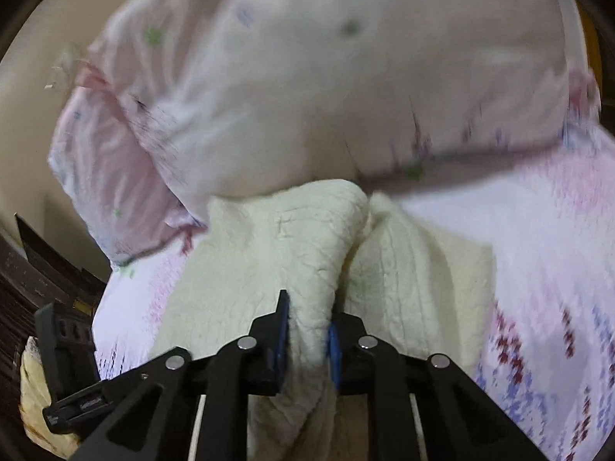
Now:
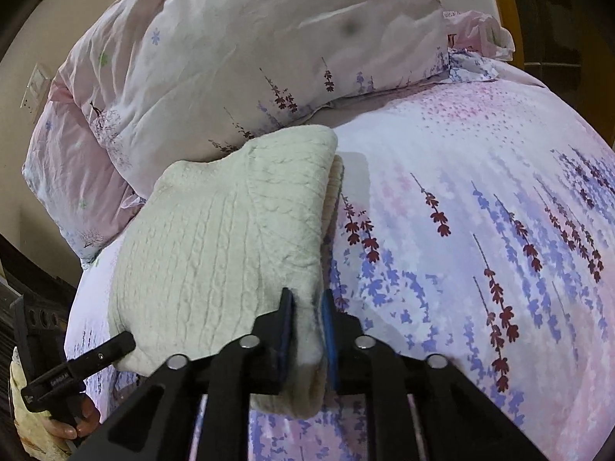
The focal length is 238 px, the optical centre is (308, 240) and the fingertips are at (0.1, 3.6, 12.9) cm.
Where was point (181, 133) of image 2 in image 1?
[272, 160]
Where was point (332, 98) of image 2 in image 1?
[462, 148]
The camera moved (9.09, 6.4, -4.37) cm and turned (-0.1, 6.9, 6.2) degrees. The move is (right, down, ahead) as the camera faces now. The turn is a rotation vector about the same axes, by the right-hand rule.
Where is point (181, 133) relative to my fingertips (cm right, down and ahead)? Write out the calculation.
Same point in image 1: (272, 160)
Lens distortion: too large to triangulate
Estimated depth: about 23.8 cm
Right of the camera: about -15.5 cm
Down from the camera: about -13.0 cm
Offset = (right, down, depth) - fingertips = (-15.5, -13.0, 23.8) - (0.1, 3.6, 12.9) = (-15.6, -16.6, 10.9) cm
Would closing now pinch that exact spot? no
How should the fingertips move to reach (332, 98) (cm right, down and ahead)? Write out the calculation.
Same point in image 1: (462, 148)
Lens distortion: too large to triangulate
Estimated depth: about 24.5 cm
Right of the camera: about 2.9 cm
Down from the camera: about -16.9 cm
Offset = (right, down, depth) - fingertips = (2.9, -16.9, 24.5) - (0.1, 3.6, 12.9) = (2.8, -20.5, 11.6) cm
Would closing now pinch that exact spot? no
